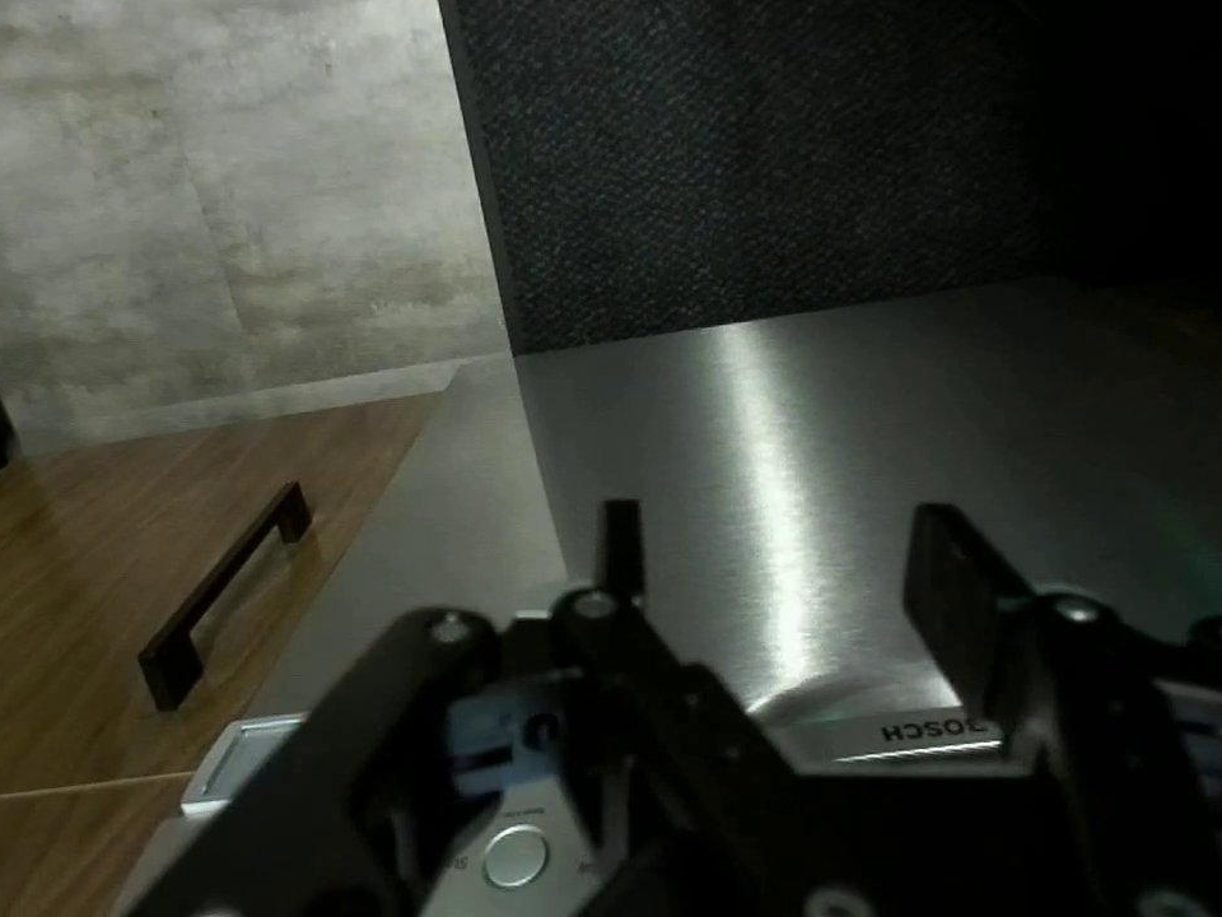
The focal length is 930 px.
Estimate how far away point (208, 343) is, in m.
1.029
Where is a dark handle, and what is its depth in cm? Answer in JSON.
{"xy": [169, 660], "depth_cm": 47.3}
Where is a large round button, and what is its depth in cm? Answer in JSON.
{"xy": [514, 855], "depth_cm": 30.1}
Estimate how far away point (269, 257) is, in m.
0.993
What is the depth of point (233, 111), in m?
0.940
